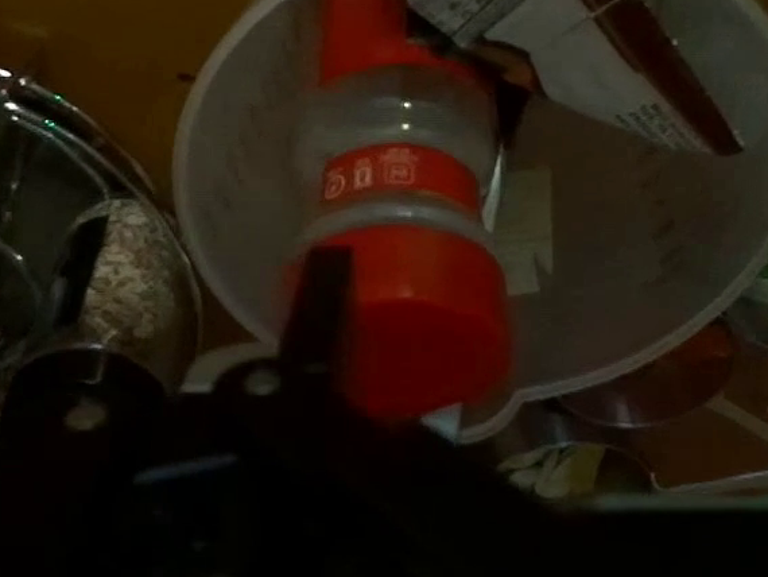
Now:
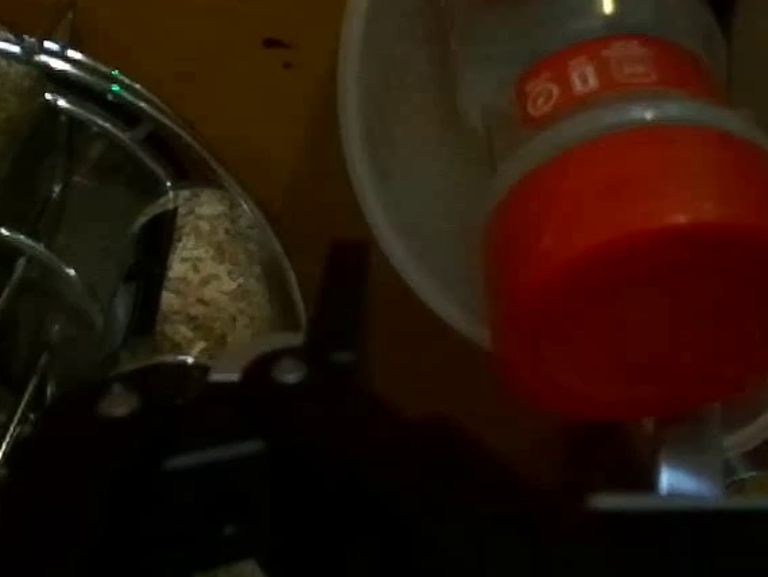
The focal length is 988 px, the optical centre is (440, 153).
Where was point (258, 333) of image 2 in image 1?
[160, 315]
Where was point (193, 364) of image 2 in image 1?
[104, 340]
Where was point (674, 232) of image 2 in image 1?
[394, 299]
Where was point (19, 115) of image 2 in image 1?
out of view
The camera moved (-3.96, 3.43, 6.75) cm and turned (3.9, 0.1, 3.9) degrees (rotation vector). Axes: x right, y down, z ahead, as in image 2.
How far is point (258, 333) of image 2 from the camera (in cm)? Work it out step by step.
Same point in image 1: (160, 315)
Lens distortion: small
Without the rotation = (160, 315) rotated by (-3.9, -0.1, -3.9) degrees = (168, 404)
Disparity in x = 168 − 258 = -90 px
Pixels from centre = 168 − 440 = -272 px
Depth = (focal length × move right − pixels from centre × move ahead) ÷ disparity = (988 × (-3.96) − (-272) × 6.75) ÷ (-90) = (-3912.48 − (-1836)) ÷ (-90) = -2076.48 ÷ (-90) = 23.1 cm
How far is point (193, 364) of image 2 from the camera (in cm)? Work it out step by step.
Same point in image 1: (104, 340)
Lens distortion: small
Without the rotation = (104, 340) rotated by (-3.9, -0.1, -3.9) degrees = (113, 434)
Disparity in x = 113 − 193 = -80 px
Pixels from centre = 113 − 440 = -327 px
Depth = (focal length × move right − pixels from centre × move ahead) ÷ disparity = (988 × (-3.96) − (-327) × 6.75) ÷ (-80) = (-3912.48 − (-2207.25)) ÷ (-80) = -1705.23 ÷ (-80) = 21.3 cm
